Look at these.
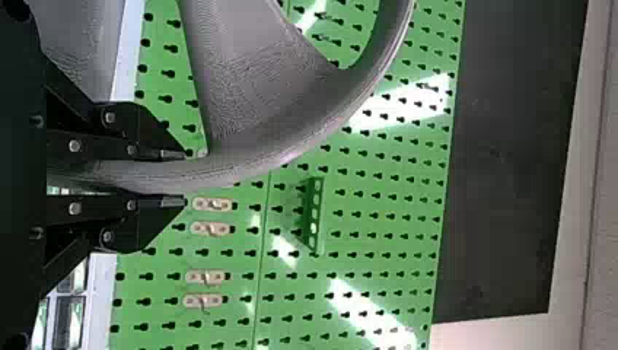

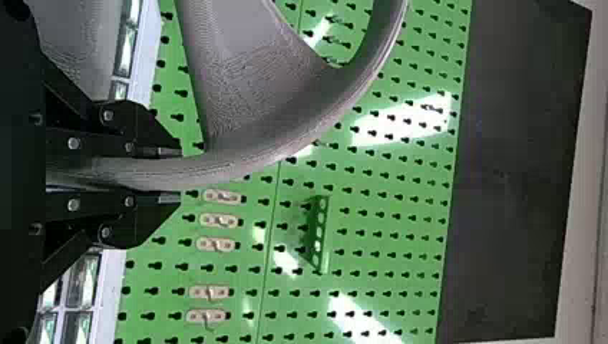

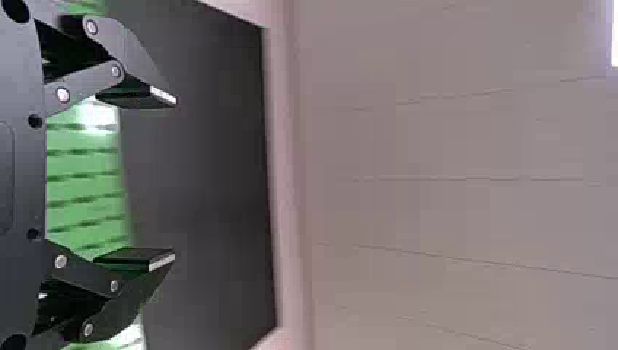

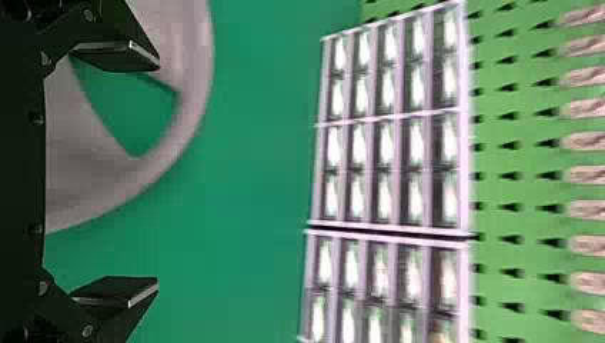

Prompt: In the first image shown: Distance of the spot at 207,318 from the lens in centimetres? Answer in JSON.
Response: {"answer_cm": 65.0}

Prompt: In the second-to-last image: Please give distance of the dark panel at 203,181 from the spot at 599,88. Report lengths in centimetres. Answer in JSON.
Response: {"answer_cm": 118.9}

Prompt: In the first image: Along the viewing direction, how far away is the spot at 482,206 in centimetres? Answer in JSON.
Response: {"answer_cm": 99.9}

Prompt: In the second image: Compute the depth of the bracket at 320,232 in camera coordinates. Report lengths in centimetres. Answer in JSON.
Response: {"answer_cm": 67.7}

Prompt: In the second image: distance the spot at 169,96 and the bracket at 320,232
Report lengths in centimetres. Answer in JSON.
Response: {"answer_cm": 41.9}

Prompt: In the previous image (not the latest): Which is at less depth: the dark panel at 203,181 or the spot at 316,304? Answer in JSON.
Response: {"answer": "dark panel at 203,181"}

